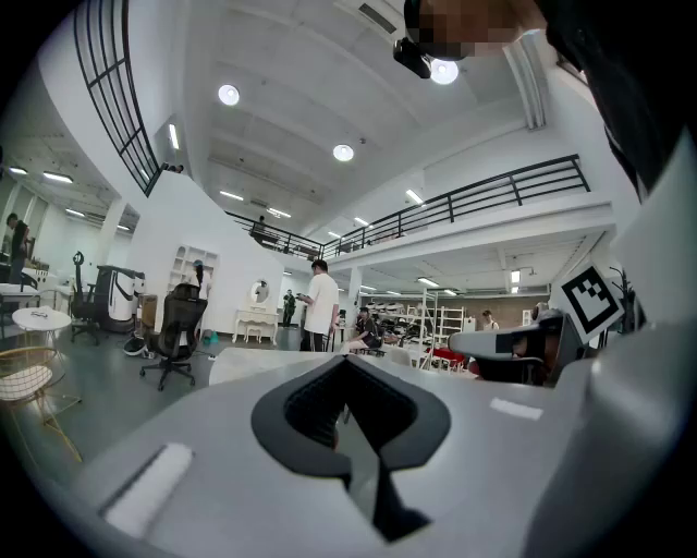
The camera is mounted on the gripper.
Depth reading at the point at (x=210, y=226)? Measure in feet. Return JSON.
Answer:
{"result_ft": 10}
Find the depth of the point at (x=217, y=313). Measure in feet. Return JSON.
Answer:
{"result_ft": 10}
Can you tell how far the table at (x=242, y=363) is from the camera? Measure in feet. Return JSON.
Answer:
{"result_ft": 3}
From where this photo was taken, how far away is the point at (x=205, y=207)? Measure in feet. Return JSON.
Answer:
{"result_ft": 9}
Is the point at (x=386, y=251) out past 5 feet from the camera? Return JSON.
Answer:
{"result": true}
